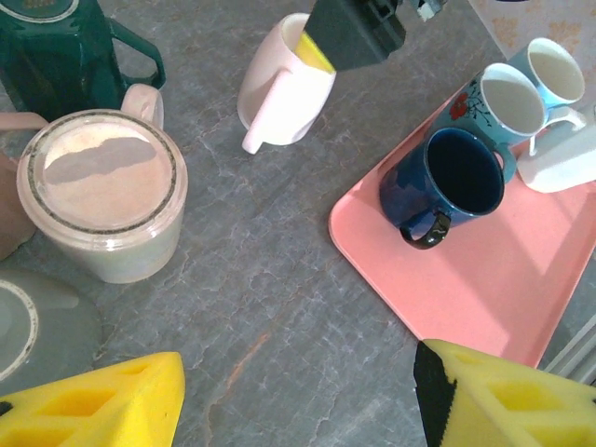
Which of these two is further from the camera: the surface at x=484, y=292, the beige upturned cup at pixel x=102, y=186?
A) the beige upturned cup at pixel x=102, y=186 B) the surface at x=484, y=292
B)
